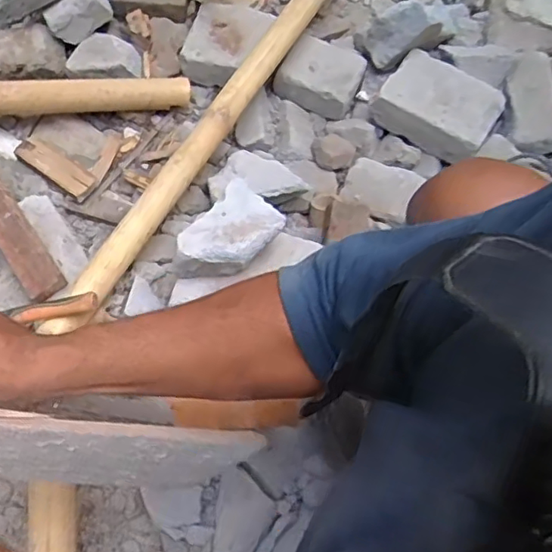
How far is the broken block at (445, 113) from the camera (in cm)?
105.2
